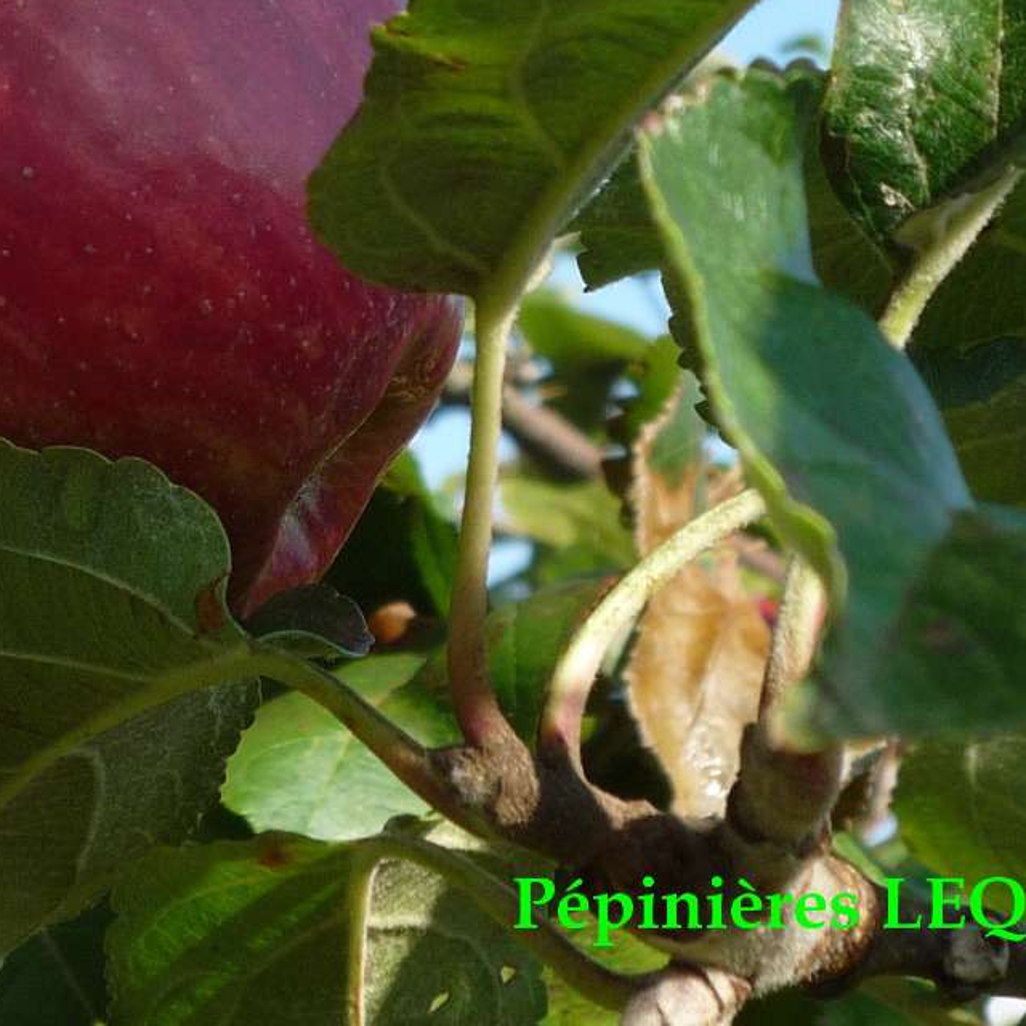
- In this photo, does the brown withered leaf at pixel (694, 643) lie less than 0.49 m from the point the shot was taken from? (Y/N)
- Y
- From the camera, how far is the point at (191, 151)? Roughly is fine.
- 0.25 m
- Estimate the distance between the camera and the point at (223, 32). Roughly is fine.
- 0.25 m
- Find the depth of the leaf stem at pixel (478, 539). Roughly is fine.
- 0.24 m
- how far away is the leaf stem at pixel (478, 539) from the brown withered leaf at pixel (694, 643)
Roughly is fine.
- 0.09 m
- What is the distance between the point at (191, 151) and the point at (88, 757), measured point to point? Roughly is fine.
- 0.04 m
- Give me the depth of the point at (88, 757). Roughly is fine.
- 0.25 m
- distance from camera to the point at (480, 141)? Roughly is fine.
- 0.23 m
